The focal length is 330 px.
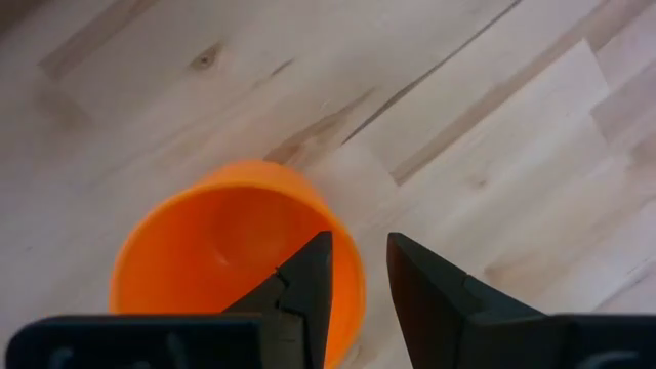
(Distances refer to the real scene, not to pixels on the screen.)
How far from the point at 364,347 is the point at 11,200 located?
0.23 m

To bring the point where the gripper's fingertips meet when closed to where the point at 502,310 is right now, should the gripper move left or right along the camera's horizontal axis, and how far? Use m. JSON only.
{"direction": "right", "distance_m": 0.020}

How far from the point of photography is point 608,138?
0.23 meters

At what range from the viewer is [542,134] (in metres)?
0.22

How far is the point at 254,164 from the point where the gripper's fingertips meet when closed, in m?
0.10

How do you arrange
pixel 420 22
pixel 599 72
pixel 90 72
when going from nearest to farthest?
1. pixel 90 72
2. pixel 420 22
3. pixel 599 72

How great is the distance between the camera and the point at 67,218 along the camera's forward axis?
0.594ft

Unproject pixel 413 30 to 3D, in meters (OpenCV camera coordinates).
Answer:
(0.048, -0.092, 0.193)

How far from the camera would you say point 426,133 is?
0.21 m

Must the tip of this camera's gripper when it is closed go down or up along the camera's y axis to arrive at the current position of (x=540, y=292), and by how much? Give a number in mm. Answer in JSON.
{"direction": "down", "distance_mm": 59}

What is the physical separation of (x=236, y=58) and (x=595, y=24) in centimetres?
22.6

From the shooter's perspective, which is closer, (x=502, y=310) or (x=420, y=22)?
(x=502, y=310)

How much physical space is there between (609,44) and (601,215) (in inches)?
4.65

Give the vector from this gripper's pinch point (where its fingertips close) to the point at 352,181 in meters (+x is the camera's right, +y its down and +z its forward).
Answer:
(0.003, -0.023, 0.095)

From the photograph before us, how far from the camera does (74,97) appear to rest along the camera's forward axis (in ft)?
0.56

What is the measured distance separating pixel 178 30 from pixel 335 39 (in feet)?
0.28

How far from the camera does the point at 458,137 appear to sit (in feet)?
0.69

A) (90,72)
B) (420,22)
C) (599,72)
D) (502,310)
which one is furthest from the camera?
(599,72)

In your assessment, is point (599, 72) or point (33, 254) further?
point (599, 72)

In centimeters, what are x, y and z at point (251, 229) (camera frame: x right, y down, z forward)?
(-4.7, 2.5, 19.9)

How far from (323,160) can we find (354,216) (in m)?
0.04

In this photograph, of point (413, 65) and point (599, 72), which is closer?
point (413, 65)

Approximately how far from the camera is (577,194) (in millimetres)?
234

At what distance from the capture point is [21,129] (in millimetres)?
169

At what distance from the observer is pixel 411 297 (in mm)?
82

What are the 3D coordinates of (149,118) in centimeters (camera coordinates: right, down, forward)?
(-9.8, -3.8, 17.9)

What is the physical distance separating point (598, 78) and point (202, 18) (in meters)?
0.25
